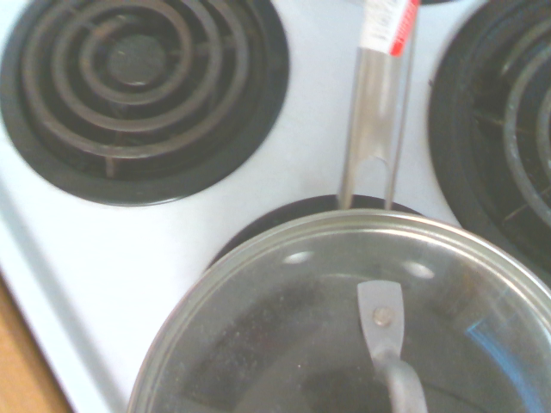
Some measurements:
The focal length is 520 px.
Tell me the distance from the viewpoint to point 188,169.
32.1 cm
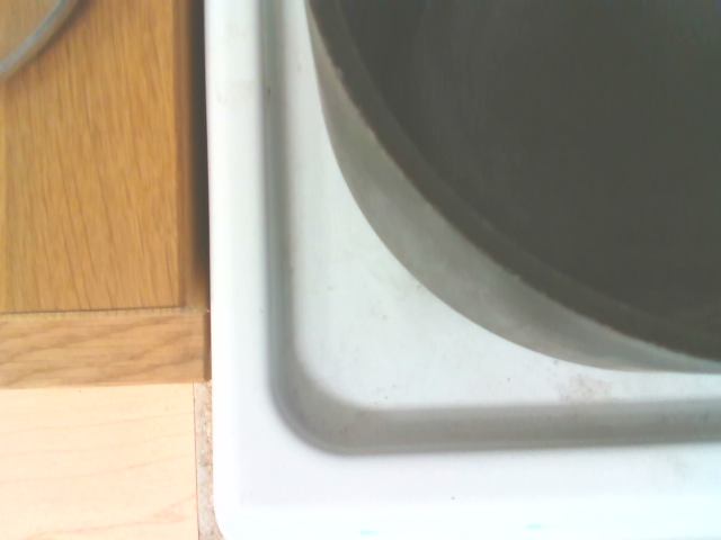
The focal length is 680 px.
Tell me the distance from the viewpoint to point 12,258.
21.1 cm
